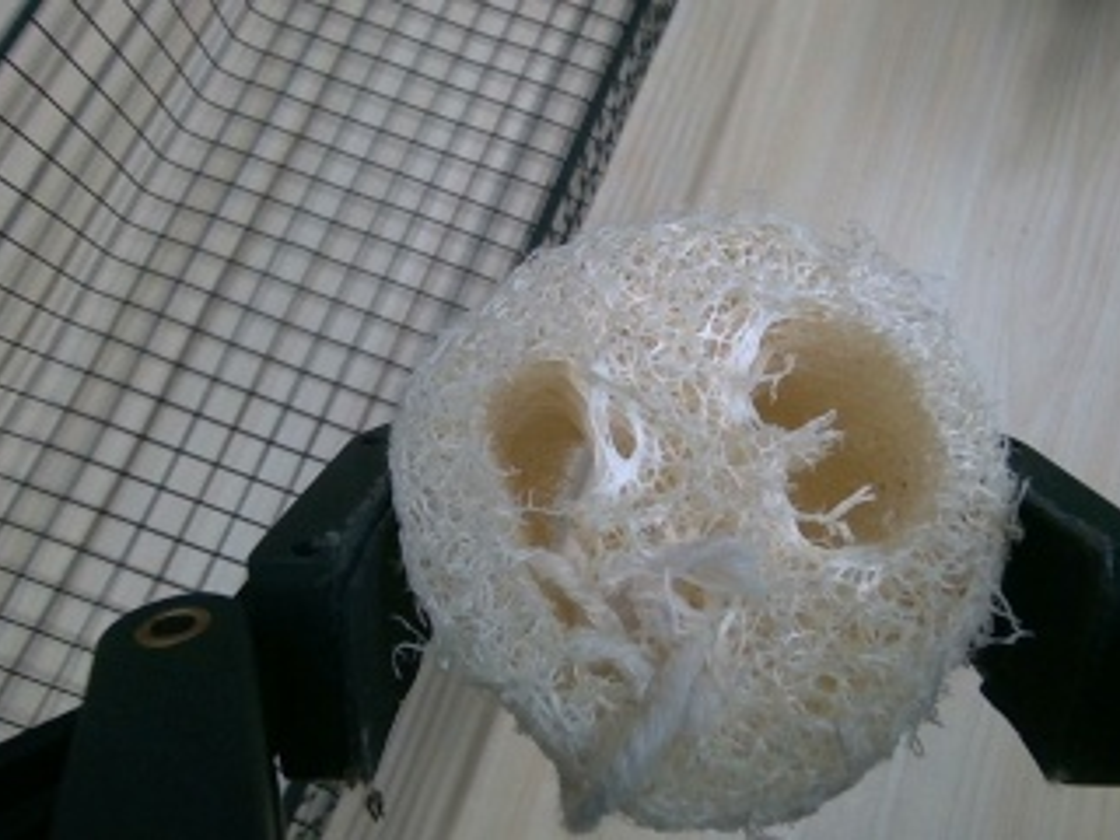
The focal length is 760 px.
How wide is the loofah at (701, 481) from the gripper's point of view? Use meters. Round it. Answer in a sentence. The loofah at (701, 481) is approximately 0.05 meters in width.
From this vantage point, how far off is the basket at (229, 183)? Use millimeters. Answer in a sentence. In this image, the depth of the basket at (229, 183) is roughly 268 millimeters.
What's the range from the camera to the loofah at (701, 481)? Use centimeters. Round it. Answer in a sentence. Seen from the camera, the loofah at (701, 481) lies at a depth of 6 centimeters.
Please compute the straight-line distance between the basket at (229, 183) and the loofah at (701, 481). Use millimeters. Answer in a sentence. The 3D distance between the basket at (229, 183) and the loofah at (701, 481) comes to 267 millimeters.
